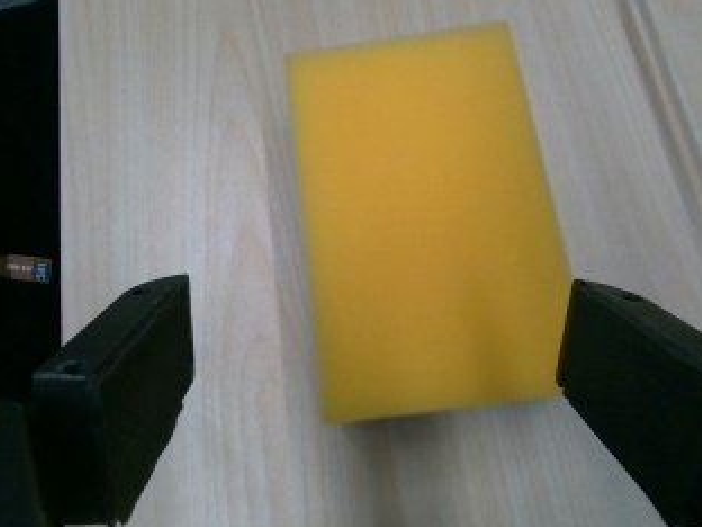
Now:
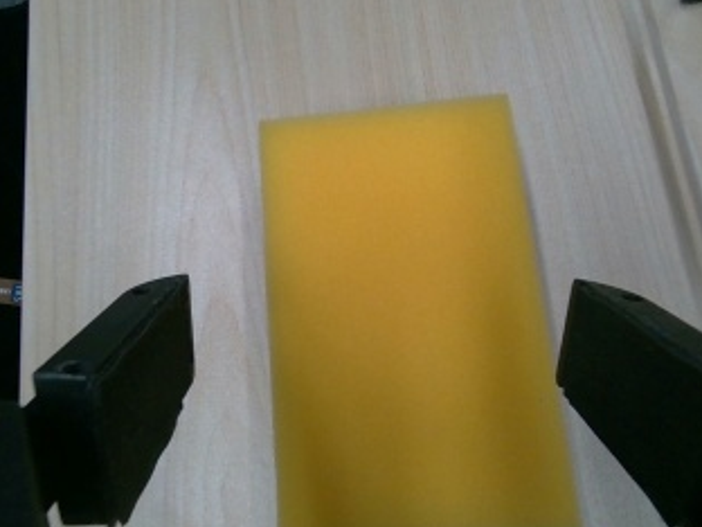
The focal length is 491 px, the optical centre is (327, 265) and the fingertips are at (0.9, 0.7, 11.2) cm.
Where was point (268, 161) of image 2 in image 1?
[293, 92]
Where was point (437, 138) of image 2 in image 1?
[447, 66]
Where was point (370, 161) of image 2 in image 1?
[386, 85]
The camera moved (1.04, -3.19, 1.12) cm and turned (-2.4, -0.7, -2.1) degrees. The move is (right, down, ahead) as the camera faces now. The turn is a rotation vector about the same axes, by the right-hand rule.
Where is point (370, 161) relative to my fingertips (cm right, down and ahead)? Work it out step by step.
Match in image 1: (386, 85)
Lens distortion: small
Without the rotation = (386, 85) rotated by (2.4, 0.7, 2.1) degrees = (400, 63)
Disparity in y = 63 - 161 = -98 px
Pixels from centre = 63 - 265 = -202 px
Depth = (focal length * move down - pixels from centre * move ahead) / disparity = (491 * (-3.19) - (-202) * 1.12) / (-98) = (-1566.29 - (-226.24)) / (-98) = -1340.05 / (-98) = 13.7 cm
Right of the camera = (x - centre x) * depth / focal length = (370 - 327) * 13.7 / 491 = 1.2 cm
Down from the camera = (y - centre y) * depth / focal length = (161 - 265) * 13.7 / 491 = -2.9 cm
Offset = (right, down, depth) - fingertips = (1.2, -2.9, 13.7) - (0.9, 0.7, 11.2) = (0.3, -3.6, 2.5) cm
If I closed now, would that point be between the fingertips? no
